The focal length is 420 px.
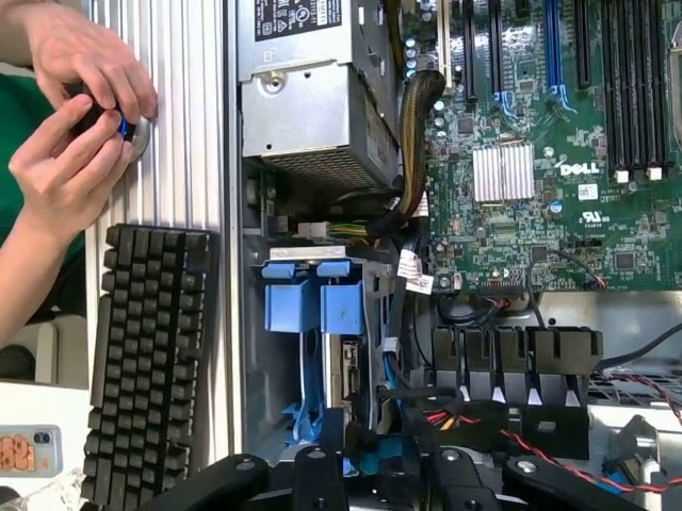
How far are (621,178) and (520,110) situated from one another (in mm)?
88

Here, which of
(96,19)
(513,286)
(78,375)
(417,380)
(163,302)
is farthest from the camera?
(78,375)

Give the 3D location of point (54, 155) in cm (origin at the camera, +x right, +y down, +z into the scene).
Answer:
(-27.7, -10.1, 40.2)

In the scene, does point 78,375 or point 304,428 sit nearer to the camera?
point 304,428

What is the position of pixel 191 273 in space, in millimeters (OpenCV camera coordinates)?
(-143, 12, 401)

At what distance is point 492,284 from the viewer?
324mm

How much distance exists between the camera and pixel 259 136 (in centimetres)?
22.8

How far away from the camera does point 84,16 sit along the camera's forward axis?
1.552 ft

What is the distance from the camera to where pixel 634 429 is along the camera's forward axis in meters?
0.195

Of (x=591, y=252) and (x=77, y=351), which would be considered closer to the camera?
(x=591, y=252)

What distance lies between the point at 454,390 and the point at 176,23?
0.454 m

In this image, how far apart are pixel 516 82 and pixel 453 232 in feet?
0.414

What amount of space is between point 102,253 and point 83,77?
0.184m

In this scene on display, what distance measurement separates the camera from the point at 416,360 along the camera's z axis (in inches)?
13.29

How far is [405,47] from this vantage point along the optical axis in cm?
34.6

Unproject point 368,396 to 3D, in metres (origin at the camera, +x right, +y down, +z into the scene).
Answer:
(0.015, 0.073, 0.226)

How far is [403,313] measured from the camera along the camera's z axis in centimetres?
29.4

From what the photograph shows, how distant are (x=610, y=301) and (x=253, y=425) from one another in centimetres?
27.2

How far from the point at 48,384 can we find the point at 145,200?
0.387m

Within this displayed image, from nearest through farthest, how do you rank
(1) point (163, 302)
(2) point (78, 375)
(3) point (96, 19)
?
1. (1) point (163, 302)
2. (3) point (96, 19)
3. (2) point (78, 375)

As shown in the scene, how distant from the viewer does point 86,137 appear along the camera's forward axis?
39.2 cm

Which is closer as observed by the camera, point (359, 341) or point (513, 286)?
point (359, 341)

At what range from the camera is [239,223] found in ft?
0.752
